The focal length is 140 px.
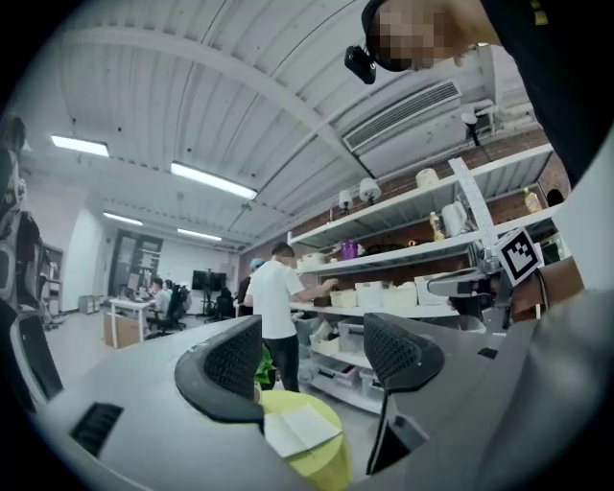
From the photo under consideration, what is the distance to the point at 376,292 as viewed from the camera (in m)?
1.127

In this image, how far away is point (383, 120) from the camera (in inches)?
41.66

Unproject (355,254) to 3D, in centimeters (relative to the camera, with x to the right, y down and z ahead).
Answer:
(40.9, 9.8, 133.7)

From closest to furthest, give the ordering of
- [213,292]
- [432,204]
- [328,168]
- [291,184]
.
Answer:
[432,204] → [328,168] → [291,184] → [213,292]

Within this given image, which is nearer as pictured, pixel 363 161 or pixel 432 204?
pixel 432 204

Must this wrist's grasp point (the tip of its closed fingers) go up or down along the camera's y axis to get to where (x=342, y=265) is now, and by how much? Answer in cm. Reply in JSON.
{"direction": "down", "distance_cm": 13.9}

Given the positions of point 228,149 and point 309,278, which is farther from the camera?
point 309,278

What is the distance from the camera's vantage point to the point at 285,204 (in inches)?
117.64

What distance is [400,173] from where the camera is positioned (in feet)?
5.036

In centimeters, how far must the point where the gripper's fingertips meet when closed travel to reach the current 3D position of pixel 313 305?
150.0

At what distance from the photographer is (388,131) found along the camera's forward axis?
1144 millimetres

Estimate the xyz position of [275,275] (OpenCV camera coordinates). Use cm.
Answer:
(-30.7, 26.6, 118.7)

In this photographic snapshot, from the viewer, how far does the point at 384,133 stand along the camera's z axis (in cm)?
117.7

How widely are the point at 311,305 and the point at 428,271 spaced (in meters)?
1.305

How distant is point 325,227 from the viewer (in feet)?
5.137

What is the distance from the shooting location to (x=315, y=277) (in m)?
2.428

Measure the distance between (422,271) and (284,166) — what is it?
2274 millimetres

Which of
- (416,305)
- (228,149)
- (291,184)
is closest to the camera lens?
(416,305)

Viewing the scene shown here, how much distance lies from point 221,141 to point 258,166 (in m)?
0.635

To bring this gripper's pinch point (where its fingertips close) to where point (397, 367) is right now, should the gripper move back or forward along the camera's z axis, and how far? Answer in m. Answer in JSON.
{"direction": "back", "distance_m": 0.060}

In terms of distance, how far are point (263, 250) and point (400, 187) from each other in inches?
146.91

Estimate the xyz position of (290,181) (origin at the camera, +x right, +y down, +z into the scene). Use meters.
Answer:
(-0.373, -1.062, 2.327)

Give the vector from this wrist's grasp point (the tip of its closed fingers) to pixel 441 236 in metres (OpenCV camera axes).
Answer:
(0.863, -0.106, 0.674)

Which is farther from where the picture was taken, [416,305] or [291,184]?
[291,184]

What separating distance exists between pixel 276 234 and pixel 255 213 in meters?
0.735

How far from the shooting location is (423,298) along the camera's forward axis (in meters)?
0.894

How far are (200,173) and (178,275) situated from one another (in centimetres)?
434.6
